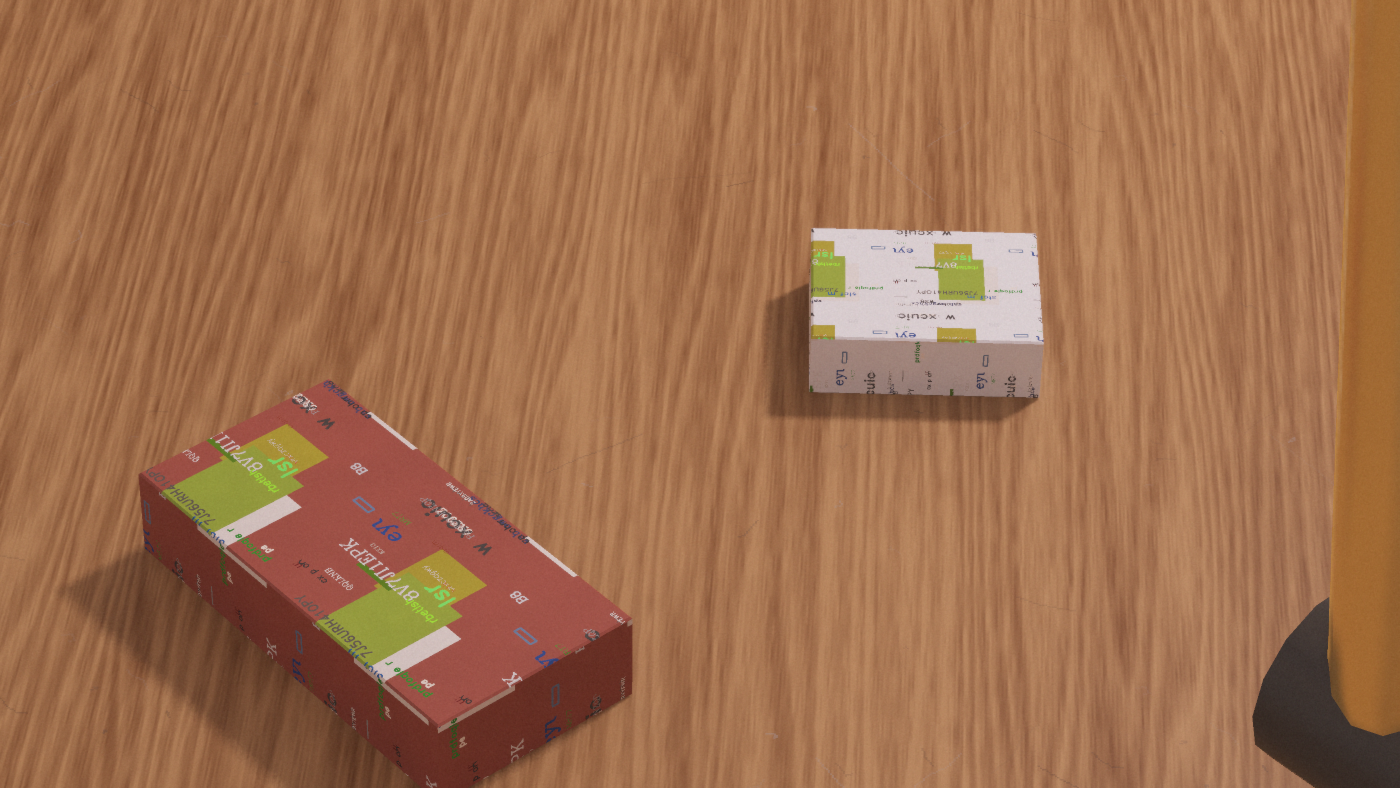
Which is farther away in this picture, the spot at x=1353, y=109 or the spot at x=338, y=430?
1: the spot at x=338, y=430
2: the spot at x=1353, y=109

1: the spot at x=338, y=430

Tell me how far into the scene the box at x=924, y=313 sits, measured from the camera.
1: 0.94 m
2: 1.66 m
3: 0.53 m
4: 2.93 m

2: 1.66 m

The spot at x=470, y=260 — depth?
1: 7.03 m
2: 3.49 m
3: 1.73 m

3: 1.73 m

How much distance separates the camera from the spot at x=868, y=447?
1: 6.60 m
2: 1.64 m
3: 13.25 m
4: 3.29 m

2: 1.64 m

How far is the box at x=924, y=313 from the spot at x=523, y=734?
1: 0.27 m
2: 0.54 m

1: 0.27 m

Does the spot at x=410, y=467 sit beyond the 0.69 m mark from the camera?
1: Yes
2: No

1: Yes

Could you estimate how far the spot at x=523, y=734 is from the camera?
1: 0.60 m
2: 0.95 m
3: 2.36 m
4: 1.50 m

4: 1.50 m

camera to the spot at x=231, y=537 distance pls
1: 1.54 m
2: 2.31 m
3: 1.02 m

1: 1.54 m

